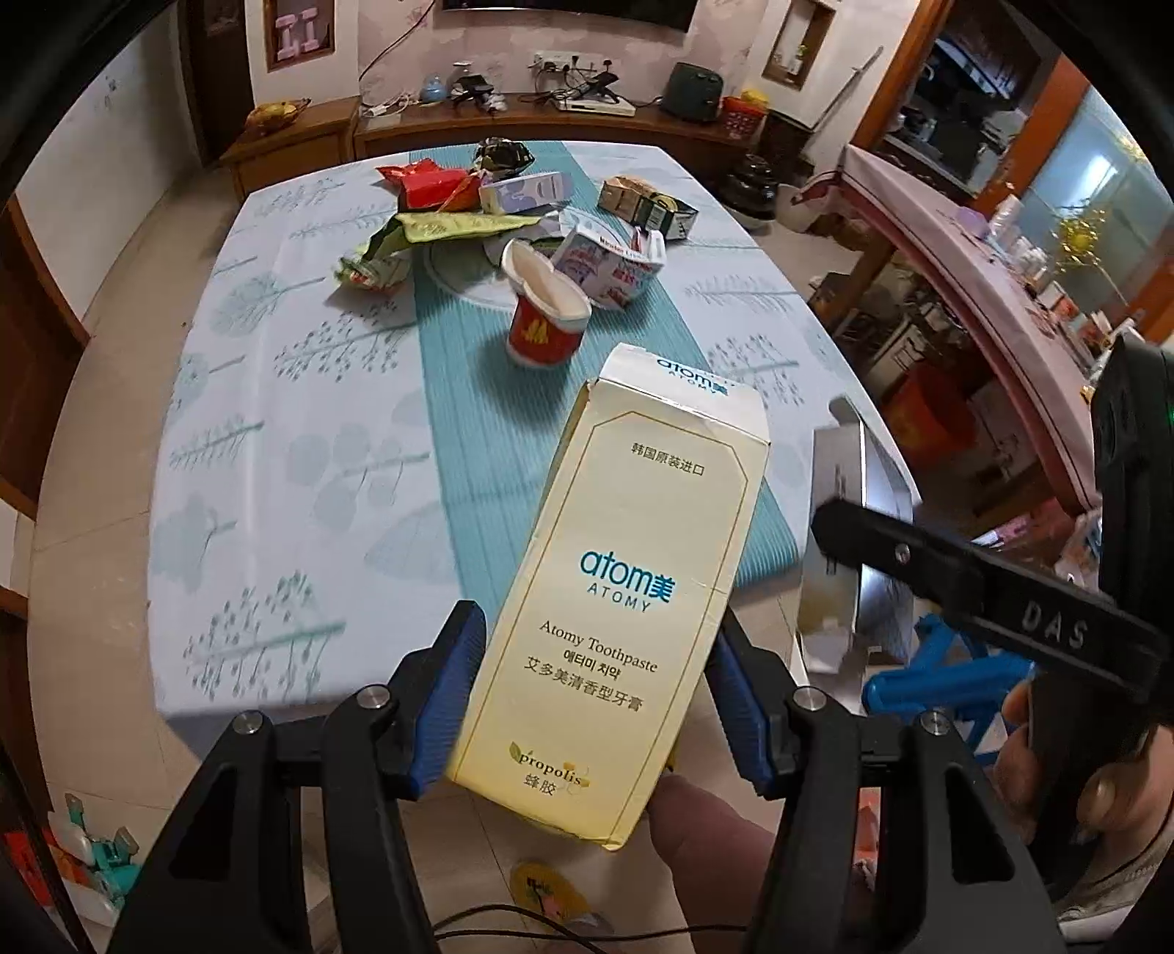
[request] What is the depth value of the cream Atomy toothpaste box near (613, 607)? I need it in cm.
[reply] Looking through the camera, the cream Atomy toothpaste box near (613, 607) is about 9.6 centimeters away.
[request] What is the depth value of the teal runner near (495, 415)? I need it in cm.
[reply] Looking through the camera, the teal runner near (495, 415) is about 30.1 centimeters away.
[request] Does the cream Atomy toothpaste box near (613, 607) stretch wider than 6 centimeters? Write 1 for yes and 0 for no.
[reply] 0
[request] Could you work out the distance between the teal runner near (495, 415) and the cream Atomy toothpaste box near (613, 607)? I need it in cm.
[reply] A straight line from the teal runner near (495, 415) to the cream Atomy toothpaste box near (613, 607) would be 23.0 centimeters long.
